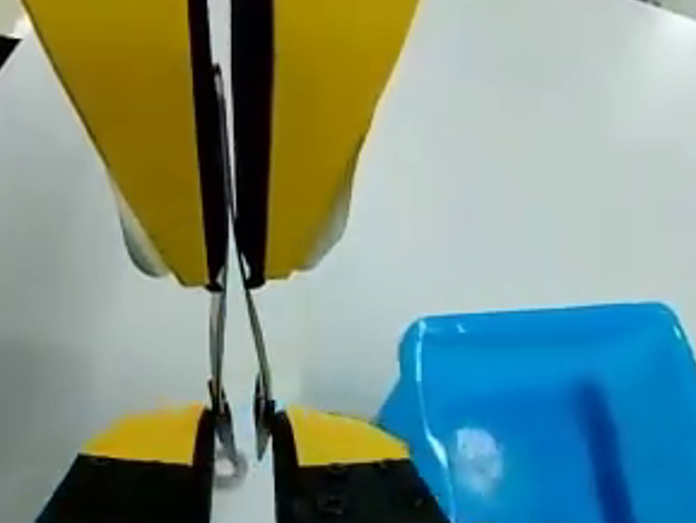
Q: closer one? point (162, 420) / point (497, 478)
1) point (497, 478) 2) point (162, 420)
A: 2) point (162, 420)
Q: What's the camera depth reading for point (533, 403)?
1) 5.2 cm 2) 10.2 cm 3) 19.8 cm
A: 3) 19.8 cm
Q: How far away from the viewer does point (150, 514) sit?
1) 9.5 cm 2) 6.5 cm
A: 2) 6.5 cm
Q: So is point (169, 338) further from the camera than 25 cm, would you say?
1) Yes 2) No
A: 2) No
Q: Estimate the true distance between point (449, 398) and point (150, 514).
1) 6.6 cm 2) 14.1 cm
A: 2) 14.1 cm
